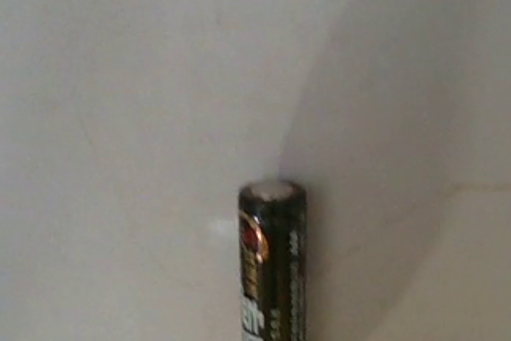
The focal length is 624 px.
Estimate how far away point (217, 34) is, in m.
0.090
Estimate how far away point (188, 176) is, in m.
0.100
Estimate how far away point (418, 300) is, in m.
0.095
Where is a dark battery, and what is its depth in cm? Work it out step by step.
Position in the image: (271, 307)
Endpoints: (240, 311), (306, 311)
Size in pixels = 306 - 240 = 66 px
True size ≈ 1.0 cm
Distance = focal length × true size / size in pixels = 624 × 1.0 / 66 = 9.5 cm
